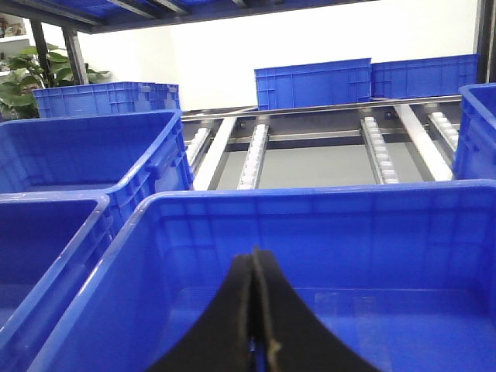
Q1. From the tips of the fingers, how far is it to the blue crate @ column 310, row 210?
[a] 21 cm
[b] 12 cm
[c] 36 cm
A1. [c] 36 cm

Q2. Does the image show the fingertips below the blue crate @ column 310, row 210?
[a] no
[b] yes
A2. [b] yes

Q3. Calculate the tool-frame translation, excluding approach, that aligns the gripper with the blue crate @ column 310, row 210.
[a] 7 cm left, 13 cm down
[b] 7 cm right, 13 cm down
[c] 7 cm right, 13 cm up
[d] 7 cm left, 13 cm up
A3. [b] 7 cm right, 13 cm down

